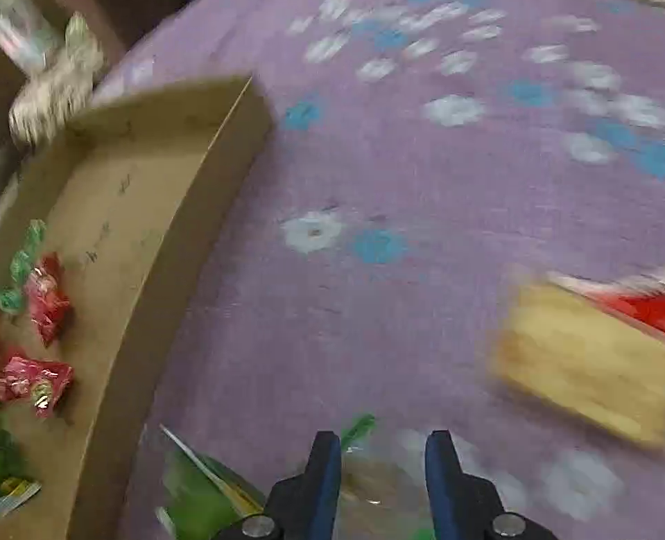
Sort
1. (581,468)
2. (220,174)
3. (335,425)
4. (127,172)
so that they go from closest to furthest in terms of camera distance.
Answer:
(581,468) < (335,425) < (220,174) < (127,172)

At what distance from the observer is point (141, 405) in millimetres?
168

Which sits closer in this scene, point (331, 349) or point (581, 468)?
point (581, 468)

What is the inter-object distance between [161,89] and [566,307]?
0.244m

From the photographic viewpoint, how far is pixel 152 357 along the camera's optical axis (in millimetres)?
173

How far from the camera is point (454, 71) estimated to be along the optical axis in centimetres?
21.4

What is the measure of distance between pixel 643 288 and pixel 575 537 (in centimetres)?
9.2

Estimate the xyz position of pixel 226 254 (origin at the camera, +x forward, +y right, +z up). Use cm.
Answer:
(20.1, -5.1, 0.8)

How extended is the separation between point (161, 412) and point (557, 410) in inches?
6.37

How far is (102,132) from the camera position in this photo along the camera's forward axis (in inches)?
11.18

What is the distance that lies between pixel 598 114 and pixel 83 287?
296 mm

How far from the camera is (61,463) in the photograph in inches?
6.90

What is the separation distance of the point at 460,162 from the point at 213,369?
141mm

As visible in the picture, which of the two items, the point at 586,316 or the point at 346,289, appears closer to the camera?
the point at 586,316

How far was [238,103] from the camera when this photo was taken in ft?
0.659

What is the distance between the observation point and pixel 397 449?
0.135 meters

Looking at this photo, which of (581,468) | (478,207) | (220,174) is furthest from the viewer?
(220,174)

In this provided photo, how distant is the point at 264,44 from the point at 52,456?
0.303 m

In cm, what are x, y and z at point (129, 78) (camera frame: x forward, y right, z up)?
(34.0, -19.3, 18.4)

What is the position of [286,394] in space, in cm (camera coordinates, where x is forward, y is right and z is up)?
(15.8, -1.8, -4.7)

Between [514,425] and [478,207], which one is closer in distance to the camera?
[514,425]

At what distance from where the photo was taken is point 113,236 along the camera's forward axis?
23.4cm

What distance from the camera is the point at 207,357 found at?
0.582ft
